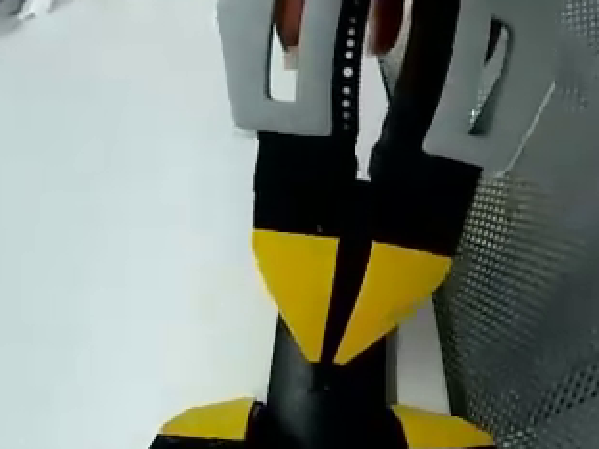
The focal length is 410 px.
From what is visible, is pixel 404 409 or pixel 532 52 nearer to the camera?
pixel 532 52

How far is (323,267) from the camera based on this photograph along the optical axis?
0.313 feet

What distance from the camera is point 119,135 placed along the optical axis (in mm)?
225

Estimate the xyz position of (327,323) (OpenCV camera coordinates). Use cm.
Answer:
(0.7, 2.6, 10.5)

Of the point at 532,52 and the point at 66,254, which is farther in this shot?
the point at 66,254

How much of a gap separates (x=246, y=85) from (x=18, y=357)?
0.151 meters

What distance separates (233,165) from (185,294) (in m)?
0.075

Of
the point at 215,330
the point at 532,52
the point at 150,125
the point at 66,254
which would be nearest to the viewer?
the point at 532,52

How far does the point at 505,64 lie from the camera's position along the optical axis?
7.5cm

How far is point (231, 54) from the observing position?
0.258 feet

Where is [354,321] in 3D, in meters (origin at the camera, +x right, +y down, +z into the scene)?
(0.014, 0.025, 0.104)

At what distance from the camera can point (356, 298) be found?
10.2cm

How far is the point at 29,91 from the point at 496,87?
1.135 ft

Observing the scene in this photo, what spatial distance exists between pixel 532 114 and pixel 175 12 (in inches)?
14.69

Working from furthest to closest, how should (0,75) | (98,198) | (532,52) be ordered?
(0,75)
(98,198)
(532,52)

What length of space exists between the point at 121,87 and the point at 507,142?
26.4 cm

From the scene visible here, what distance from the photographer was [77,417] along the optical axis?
0.123m

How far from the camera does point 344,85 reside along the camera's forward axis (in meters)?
0.083

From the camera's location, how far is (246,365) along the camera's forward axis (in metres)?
0.139

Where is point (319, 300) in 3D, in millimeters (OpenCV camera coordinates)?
(5, 19, 100)

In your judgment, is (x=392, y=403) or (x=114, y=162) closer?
(x=392, y=403)

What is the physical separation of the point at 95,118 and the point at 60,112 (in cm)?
3.8

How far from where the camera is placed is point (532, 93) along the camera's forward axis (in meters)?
0.076
